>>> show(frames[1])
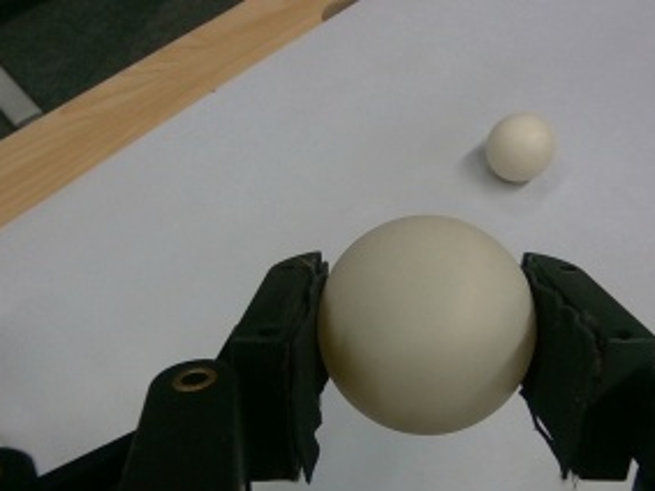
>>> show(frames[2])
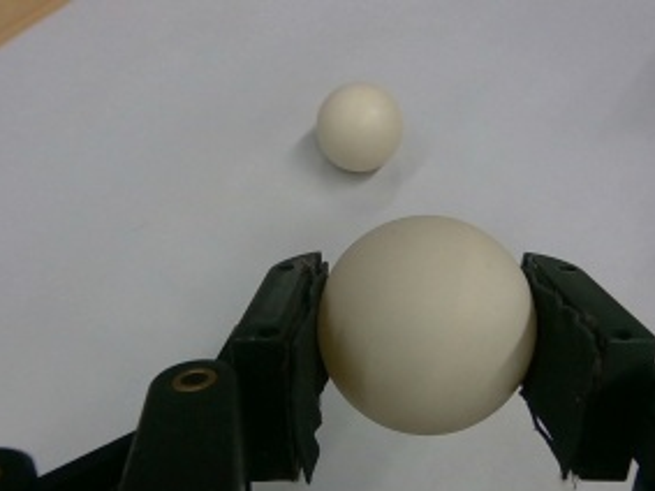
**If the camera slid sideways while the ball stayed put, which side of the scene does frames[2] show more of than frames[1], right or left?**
right

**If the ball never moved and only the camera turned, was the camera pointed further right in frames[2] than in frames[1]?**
yes

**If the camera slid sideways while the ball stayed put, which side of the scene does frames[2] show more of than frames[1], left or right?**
right

